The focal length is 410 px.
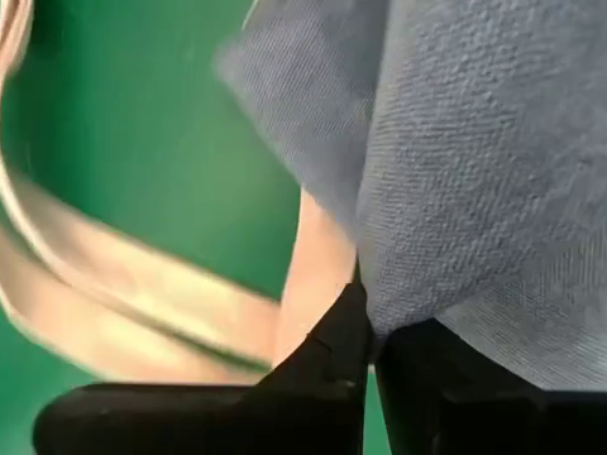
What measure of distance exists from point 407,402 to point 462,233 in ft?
0.134

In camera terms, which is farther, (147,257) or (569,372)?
(147,257)

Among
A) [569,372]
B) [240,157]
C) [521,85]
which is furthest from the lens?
[240,157]

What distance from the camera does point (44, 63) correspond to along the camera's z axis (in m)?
0.164

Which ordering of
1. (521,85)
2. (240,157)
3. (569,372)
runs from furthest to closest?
(240,157) > (569,372) > (521,85)

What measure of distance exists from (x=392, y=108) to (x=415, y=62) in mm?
11

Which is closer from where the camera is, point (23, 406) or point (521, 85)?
point (521, 85)

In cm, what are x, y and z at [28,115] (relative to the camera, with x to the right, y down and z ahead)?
(-11.0, -4.5, 16.7)

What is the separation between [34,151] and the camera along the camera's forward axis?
16.9cm

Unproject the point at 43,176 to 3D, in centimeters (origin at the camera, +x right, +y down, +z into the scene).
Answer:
(-10.6, -2.1, 17.0)

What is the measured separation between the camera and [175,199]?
0.167 metres

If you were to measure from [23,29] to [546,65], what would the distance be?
0.172 metres

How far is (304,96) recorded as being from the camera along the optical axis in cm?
14.1

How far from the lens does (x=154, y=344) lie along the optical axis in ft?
0.551

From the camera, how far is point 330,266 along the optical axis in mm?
152

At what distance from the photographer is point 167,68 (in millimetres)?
160

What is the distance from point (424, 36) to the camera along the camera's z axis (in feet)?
0.288

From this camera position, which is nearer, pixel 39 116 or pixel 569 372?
pixel 569 372

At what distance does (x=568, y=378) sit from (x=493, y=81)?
0.307 ft

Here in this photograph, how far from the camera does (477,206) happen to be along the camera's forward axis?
0.300ft

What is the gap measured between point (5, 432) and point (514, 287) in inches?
8.77

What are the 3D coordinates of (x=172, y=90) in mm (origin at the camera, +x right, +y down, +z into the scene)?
(-51, -53, 161)

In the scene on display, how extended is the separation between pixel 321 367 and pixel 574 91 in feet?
0.282
